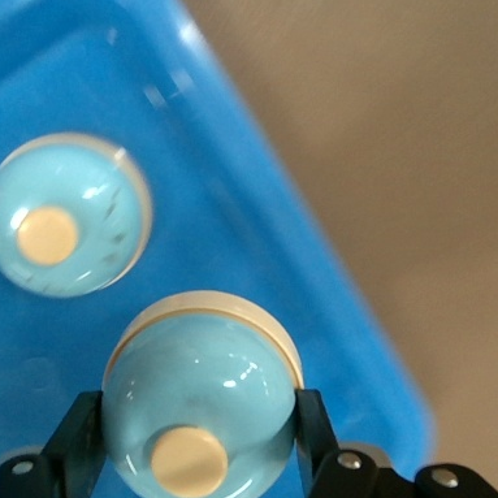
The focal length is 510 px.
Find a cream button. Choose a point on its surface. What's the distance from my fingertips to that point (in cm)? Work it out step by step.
Where the fingertips would meet: pixel (198, 412), depth: about 16.4 cm
Cream button: pixel (190, 460), depth: about 12.4 cm
Forward = object depth - fingertip depth = 12.4 - 16.4 = -4.0 cm
Right of the fingertips: about 0.1 cm
Down from the fingertips: about -0.2 cm
Total distance = sqrt(forward^2 + right^2 + down^2) = sqrt((-4.0)^2 + 0.1^2 + (-0.2)^2) = 4.0 cm
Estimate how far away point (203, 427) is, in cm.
12.6
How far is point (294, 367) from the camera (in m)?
0.149
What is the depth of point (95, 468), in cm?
14.4
